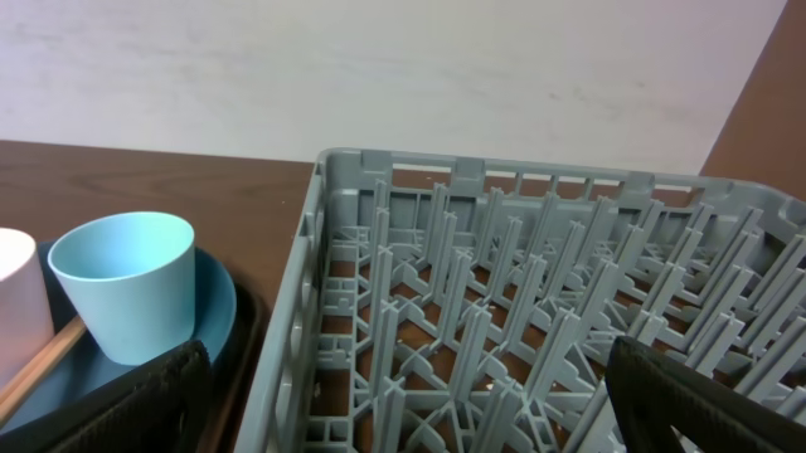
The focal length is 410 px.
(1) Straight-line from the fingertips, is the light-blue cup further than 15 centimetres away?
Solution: yes
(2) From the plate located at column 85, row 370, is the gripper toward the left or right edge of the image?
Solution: right
